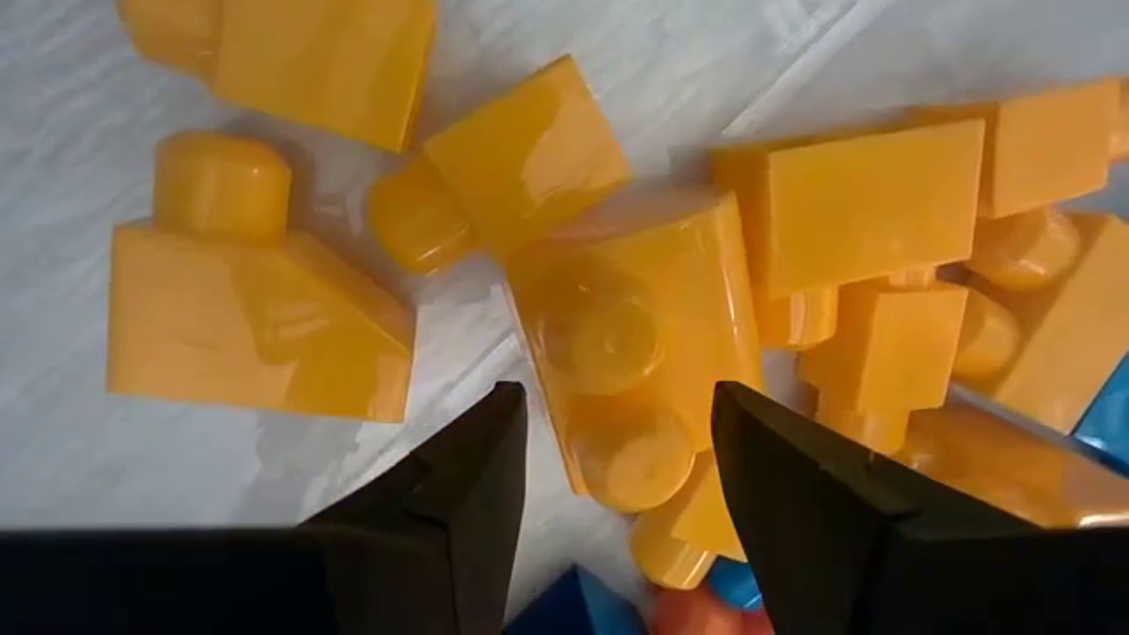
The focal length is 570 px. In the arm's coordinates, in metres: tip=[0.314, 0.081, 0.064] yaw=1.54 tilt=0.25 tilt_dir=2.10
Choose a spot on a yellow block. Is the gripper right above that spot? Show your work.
Yellow block: at (628, 336)
Spot straight below the gripper: (602, 398)
Gap right in the picture ≈ 0.005 m
Gap up in the picture ≈ 0.013 m
Picture right, in the arm's axes = (cos(yaw), sin(yaw)) = (cos(1.54), sin(1.54)) = (0.031, 1.000)
Picture up, in the arm's axes = (-sin(yaw), cos(yaw)) = (-1.000, 0.031)
Move = gap right * picture right + gap up * picture up = 0.005 * (0.031, 1.000) + 0.013 * (-1.000, 0.031) = (-0.013, 0.005) m
Target = tip + move = (0.314, 0.081) + (-0.013, 0.005) = (0.301, 0.086) m
Length of the move = sqrt((-0.013)^2 + 0.005^2) = 0.014 m
Lined up (within 0.02 m)? 0.014 < 0.02, so yes
